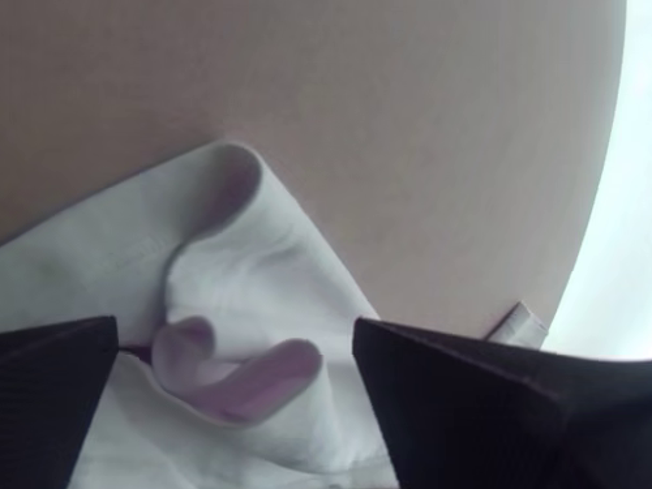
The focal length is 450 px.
camera to the spot at column 177, row 31 distance pls
Approximately 3.5 inches.
Along the viewing direction, how far away is the spot at column 16, row 416?
Approximately 2.3 inches.
What's the distance from my viewpoint to the spot at column 347, row 215?
Approximately 6.5 inches.
How far is the spot at column 455, row 12 from me, looking through this camera?
Approximately 5.3 inches.
Say which is more distant from the camera: the spot at column 382, row 33 or the spot at column 390, row 320.
The spot at column 390, row 320.
how far away is the spot at column 612, row 271 from the camera in this shot
Approximately 24.3 inches.
Not the pixel distance, the real one: how far is the spot at column 612, row 271 from the spot at column 390, row 320?
Approximately 22.4 inches.
